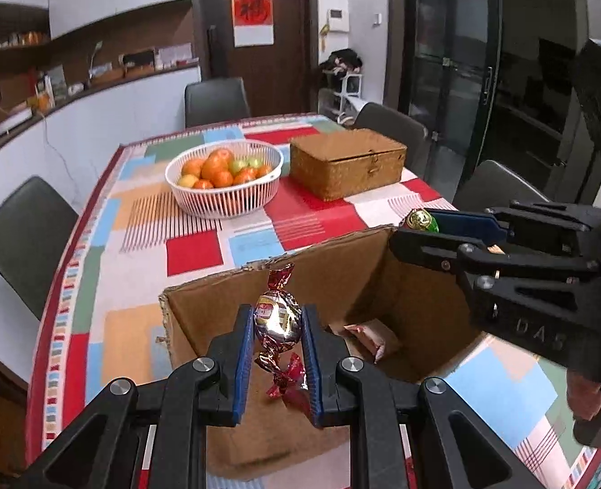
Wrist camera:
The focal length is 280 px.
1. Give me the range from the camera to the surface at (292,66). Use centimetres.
208 centimetres.
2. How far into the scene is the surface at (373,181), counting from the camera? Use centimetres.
61 centimetres.
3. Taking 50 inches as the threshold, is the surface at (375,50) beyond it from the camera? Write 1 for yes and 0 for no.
1
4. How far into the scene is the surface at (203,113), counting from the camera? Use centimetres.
141 centimetres.
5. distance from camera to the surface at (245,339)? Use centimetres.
9 centimetres.
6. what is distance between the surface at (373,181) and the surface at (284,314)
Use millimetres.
553 millimetres.
